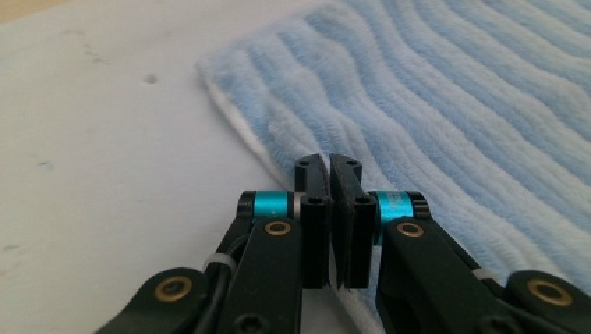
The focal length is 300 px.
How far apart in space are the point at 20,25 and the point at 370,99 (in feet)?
0.664

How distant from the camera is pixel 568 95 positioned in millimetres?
131

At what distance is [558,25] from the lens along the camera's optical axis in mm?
153

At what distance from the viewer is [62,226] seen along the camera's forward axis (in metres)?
0.112

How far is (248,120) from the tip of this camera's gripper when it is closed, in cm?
4.4

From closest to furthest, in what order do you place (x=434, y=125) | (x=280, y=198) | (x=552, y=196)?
(x=280, y=198)
(x=552, y=196)
(x=434, y=125)

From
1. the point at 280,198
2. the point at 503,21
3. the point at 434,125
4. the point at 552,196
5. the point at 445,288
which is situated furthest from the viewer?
the point at 503,21

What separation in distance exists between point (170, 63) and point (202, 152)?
0.060 m

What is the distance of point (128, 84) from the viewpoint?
0.147 meters

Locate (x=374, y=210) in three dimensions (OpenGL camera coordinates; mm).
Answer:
(20, -11, -74)

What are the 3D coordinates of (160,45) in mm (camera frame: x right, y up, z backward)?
(-71, 65, -160)

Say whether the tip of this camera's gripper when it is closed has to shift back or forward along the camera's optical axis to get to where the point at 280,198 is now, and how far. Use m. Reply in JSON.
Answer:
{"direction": "back", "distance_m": 0.034}

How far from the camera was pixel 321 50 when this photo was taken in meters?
0.148

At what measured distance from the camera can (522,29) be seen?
153 millimetres

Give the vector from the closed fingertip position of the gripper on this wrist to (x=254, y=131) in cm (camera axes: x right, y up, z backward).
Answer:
(-2.7, 2.1, -1.3)

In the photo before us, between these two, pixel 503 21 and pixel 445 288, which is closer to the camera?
pixel 445 288

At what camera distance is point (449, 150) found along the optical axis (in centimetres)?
10.3

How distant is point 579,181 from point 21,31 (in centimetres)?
28.0

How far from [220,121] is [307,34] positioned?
6.6cm

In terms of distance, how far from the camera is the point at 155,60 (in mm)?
154

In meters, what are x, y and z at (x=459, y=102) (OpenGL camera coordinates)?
(0.072, 0.028, -0.130)

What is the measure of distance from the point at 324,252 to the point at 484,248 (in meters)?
0.049

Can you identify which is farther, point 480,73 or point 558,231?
point 480,73

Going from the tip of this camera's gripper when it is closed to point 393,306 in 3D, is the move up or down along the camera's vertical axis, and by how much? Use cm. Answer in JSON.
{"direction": "down", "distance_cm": 2.5}

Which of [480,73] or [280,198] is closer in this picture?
[280,198]

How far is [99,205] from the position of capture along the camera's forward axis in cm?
11.6
